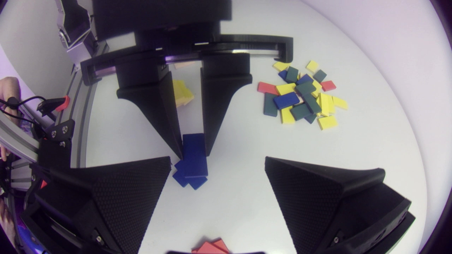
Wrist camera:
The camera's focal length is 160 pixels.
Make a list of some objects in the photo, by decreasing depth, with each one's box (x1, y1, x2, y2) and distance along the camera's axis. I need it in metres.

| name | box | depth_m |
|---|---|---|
| yellow block | [306, 61, 319, 73] | 0.308 |
| yellow block | [273, 62, 290, 72] | 0.299 |
| dark green block | [313, 69, 327, 83] | 0.293 |
| red block | [320, 80, 336, 91] | 0.279 |
| dark green block | [285, 66, 298, 83] | 0.277 |
| red block | [258, 82, 279, 95] | 0.269 |
| yellow block | [276, 83, 296, 95] | 0.260 |
| yellow block | [332, 96, 348, 110] | 0.259 |
| dark green block | [295, 82, 316, 96] | 0.250 |
| yellow block | [327, 95, 335, 114] | 0.249 |
| yellow block | [319, 93, 329, 116] | 0.249 |
| dark green block | [263, 93, 278, 117] | 0.247 |
| dark green block | [302, 94, 321, 114] | 0.242 |
| yellow block | [281, 106, 295, 124] | 0.239 |
| dark green block | [290, 103, 312, 121] | 0.238 |
| yellow block | [317, 116, 338, 130] | 0.236 |

